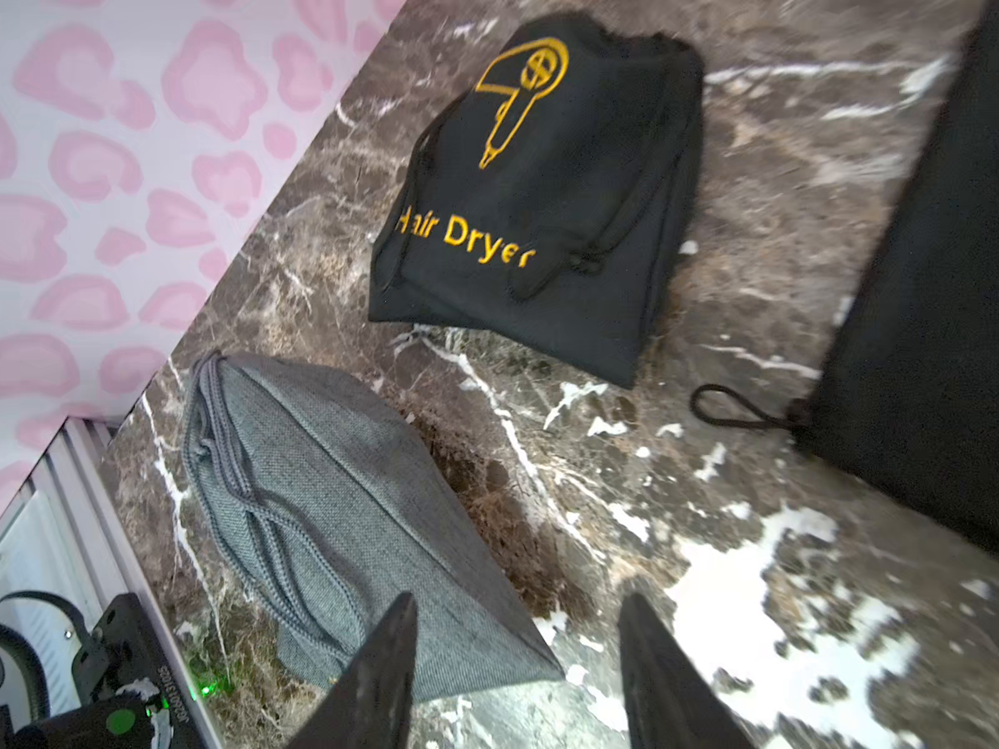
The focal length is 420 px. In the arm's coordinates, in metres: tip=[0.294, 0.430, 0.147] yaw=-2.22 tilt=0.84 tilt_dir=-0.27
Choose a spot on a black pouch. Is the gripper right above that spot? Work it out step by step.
Black pouch: at (529, 240)
Going straight down, the gripper lands at: (618, 559)
Offset right in the picture ≈ -0.028 m
Offset up in the picture ≈ 0.149 m
Picture right, in the arm's axes = (cos(yaw), sin(yaw)) = (cos(-2.22), sin(-2.22)) = (-0.605, -0.797)
Picture up, in the arm's axes = (-sin(yaw), cos(yaw)) = (0.797, -0.605)
Move = offset right × picture right + offset up × picture up = -0.028 × (-0.605, -0.797) + 0.149 × (0.797, -0.605) = (0.136, -0.068) m
Target = tip + move = (0.294, 0.430) + (0.136, -0.068) = (0.430, 0.362) m
Distance to move = √(0.136² + (-0.068)²) = 0.152 m
Lined up (within 0.02 m)? 0.152 ≥ 0.02, so no
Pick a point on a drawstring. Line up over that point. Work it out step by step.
Drawstring: at (796, 419)
Going straight down, the gripper lands at: (618, 559)
Offset right in the picture ≈ 0.088 m
Offset up in the picture ≈ 0.062 m
Picture right, in the arm's axes = (cos(yaw), sin(yaw)) = (cos(-2.22), sin(-2.22)) = (-0.605, -0.797)
Picture up, in the arm's axes = (-sin(yaw), cos(yaw)) = (0.797, -0.605)
Move = offset right × picture right + offset up × picture up = 0.088 × (-0.605, -0.797) + 0.062 × (0.797, -0.605) = (-0.004, -0.108) m
Target = tip + move = (0.294, 0.430) + (-0.004, -0.108) = (0.290, 0.322) m
Distance to move = √((-0.004)² + (-0.108)²) = 0.108 m
Lined up to begin with (within 0.02 m)? 0.108 ≥ 0.02, so no
